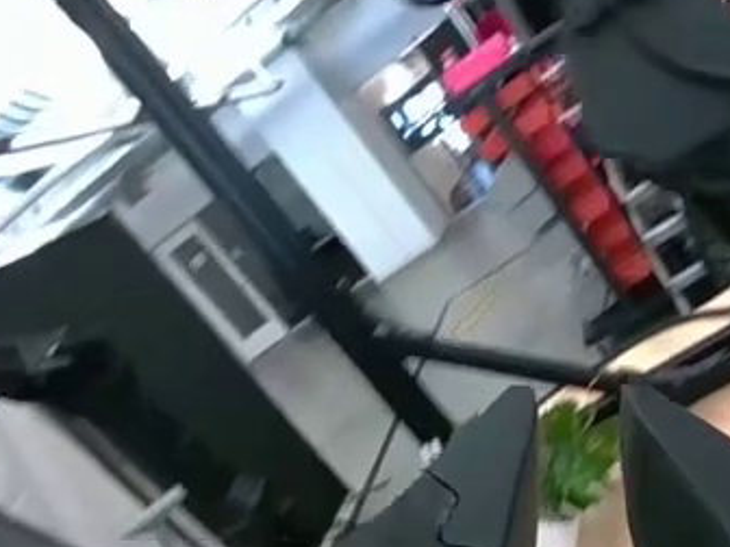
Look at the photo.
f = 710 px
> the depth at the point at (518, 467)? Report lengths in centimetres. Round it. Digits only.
7
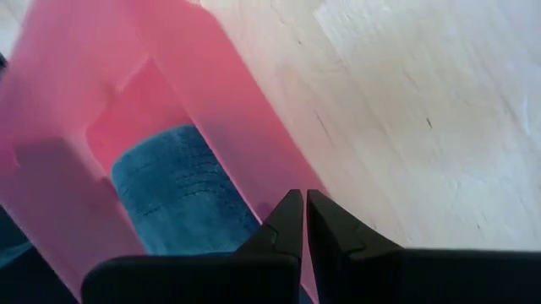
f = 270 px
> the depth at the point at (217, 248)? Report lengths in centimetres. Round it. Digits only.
15
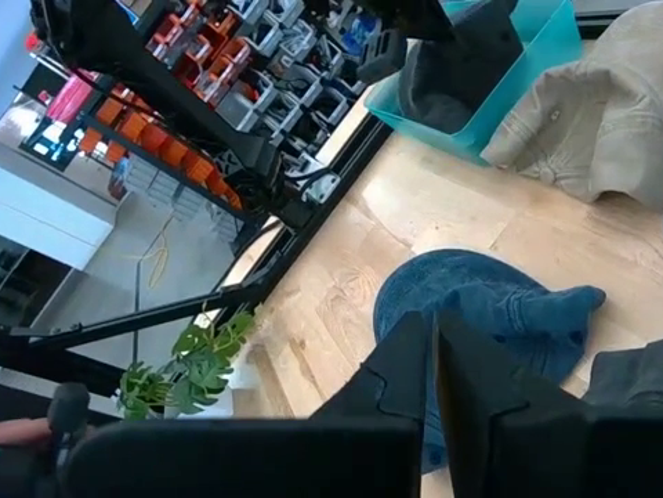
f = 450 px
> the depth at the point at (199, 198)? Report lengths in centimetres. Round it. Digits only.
282
